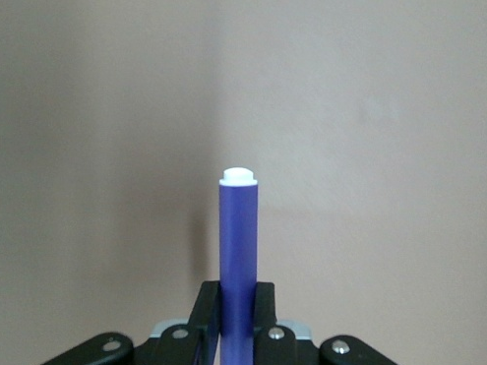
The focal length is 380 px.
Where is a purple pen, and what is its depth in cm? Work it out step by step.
Location: (239, 186)
Endpoints: (220, 280), (256, 280)
Size in the image = 256 - 220 = 36 px
Actual size ≈ 1.4 cm
Distance = focal length * actual size / size in the image = 380 * 1.4 / 36 = 14.8 cm
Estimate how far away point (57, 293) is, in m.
0.320
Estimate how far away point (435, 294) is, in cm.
33.8
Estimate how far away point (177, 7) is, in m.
0.319
